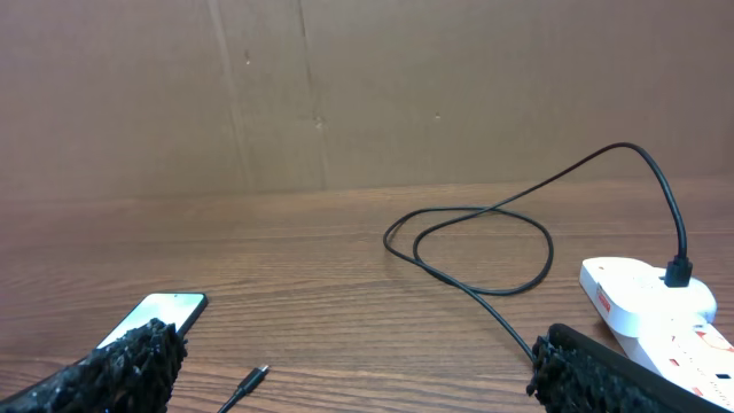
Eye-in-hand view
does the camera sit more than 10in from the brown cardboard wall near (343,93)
yes
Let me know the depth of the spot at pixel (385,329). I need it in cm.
34.1cm
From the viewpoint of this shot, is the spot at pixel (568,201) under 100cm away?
yes
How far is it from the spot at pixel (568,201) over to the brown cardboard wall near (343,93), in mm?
365mm
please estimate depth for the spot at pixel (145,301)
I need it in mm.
406mm
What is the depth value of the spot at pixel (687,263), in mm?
282mm
